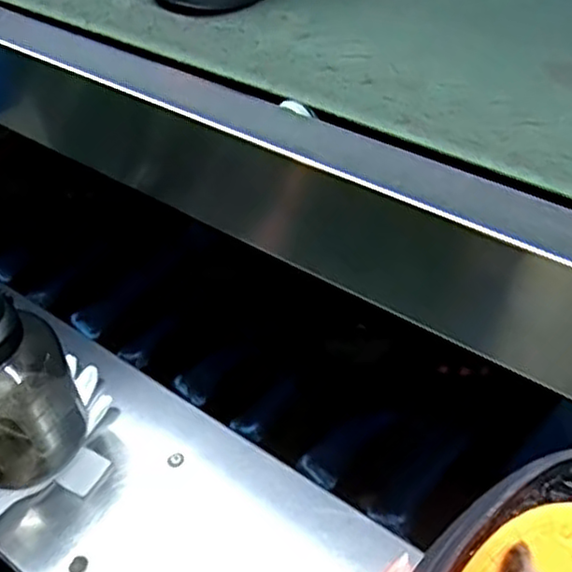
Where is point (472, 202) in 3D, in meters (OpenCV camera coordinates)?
(0.099, -0.045, 0.373)

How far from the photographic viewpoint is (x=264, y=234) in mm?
775

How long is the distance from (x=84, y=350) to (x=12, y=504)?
191 mm

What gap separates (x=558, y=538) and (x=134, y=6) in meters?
0.49

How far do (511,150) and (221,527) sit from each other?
47.9cm

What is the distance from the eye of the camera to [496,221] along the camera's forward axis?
362 millimetres

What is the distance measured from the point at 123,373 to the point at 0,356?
203mm

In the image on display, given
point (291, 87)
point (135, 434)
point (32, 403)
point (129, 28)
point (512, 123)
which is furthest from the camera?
point (135, 434)

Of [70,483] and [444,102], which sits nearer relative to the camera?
[444,102]

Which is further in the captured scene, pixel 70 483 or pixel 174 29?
pixel 70 483

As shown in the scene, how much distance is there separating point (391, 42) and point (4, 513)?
1.846ft

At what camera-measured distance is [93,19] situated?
0.54m

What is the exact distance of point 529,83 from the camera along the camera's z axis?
1.493 feet

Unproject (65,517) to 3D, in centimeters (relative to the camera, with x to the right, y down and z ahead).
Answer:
(-22.2, 23.3, 71.1)

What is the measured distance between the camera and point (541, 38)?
49.1cm

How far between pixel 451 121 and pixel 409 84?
4.9cm

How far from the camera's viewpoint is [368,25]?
1.711 feet

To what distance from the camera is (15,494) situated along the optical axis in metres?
0.69

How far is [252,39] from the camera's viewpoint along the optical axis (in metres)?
0.51

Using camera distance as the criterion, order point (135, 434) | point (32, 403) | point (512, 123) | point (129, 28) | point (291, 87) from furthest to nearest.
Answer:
1. point (135, 434)
2. point (32, 403)
3. point (129, 28)
4. point (291, 87)
5. point (512, 123)

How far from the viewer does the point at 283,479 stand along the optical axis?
27.98 inches

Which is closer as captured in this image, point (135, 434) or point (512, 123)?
point (512, 123)

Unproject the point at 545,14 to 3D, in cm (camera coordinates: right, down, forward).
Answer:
(19.2, -20.1, 51.5)
